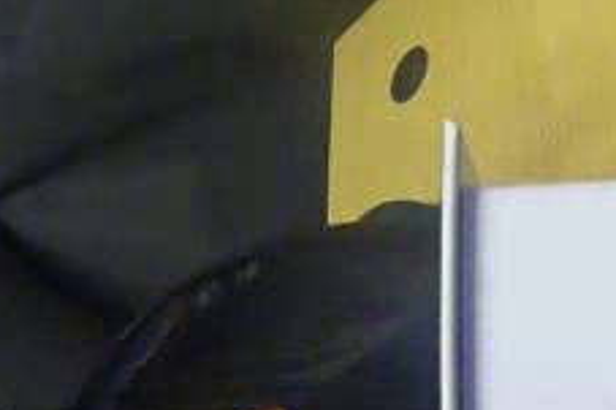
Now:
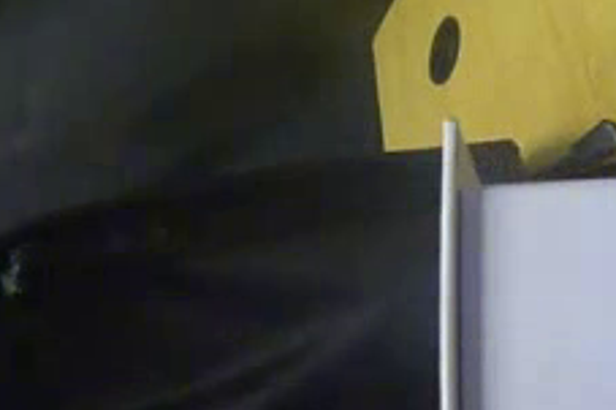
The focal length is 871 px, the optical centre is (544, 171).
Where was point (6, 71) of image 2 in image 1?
[8, 2]
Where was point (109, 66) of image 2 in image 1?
[99, 19]
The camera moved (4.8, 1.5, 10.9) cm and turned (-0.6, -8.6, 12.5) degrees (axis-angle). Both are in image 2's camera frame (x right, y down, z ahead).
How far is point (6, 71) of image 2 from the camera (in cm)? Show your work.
In image 1: (8, 2)
Lens distortion: too large to triangulate
Estimated depth: about 68.3 cm
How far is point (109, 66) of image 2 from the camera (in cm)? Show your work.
In image 1: (99, 19)
Lens distortion: too large to triangulate
Estimated depth: about 73.2 cm
